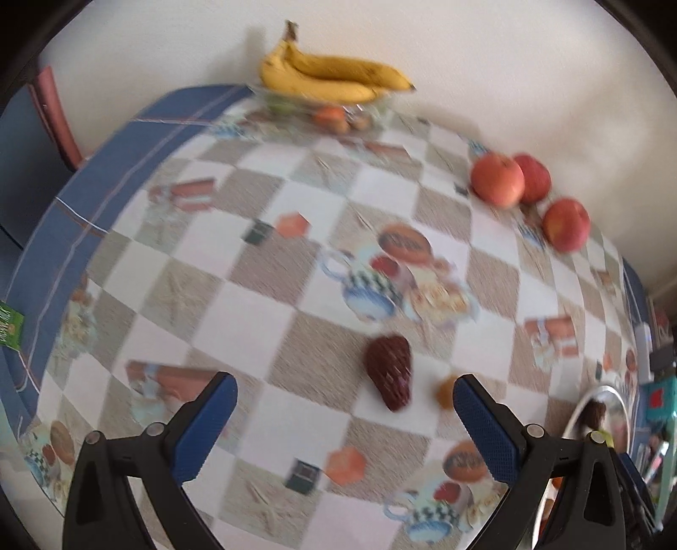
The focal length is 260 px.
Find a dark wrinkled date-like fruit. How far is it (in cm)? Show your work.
Pixel: (389, 354)
Endpoints: (367, 372), (411, 372)
Size in the image = 411 - 367 = 44 px
Real size ≈ 3.0 cm
Distance = focal length * real size / size in the image = 260 * 3.0 / 44 = 17.7 cm
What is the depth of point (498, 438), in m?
0.07
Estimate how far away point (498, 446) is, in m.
0.07
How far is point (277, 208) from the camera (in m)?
0.23
